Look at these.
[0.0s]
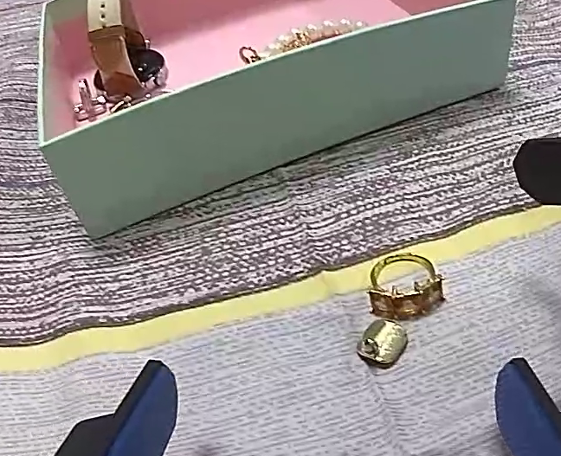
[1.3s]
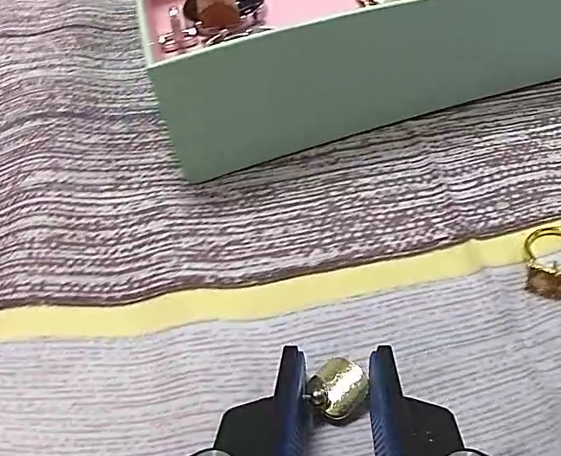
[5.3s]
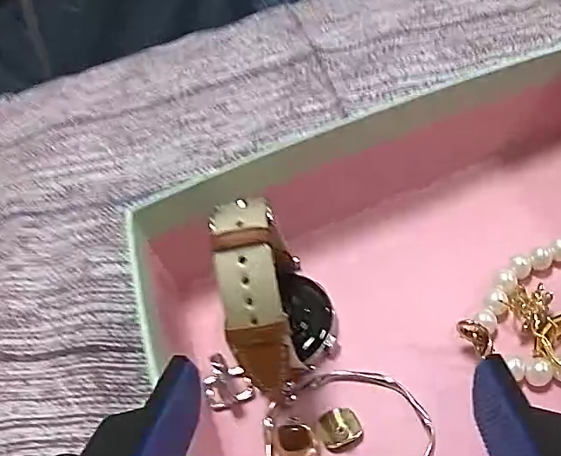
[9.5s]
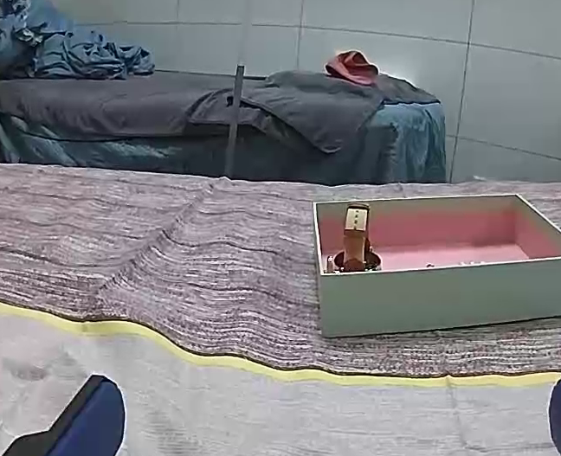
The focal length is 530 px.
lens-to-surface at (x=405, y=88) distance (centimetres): 131
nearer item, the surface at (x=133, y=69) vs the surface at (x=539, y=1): surface at (x=539, y=1)
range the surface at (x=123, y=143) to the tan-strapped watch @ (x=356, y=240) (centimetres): 103
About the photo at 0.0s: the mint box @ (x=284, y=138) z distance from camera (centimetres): 21
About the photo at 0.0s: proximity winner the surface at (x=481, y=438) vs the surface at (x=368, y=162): surface at (x=481, y=438)
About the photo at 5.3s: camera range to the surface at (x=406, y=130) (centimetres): 20
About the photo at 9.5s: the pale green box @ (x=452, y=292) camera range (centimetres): 35
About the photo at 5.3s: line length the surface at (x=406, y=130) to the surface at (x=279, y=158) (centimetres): 5
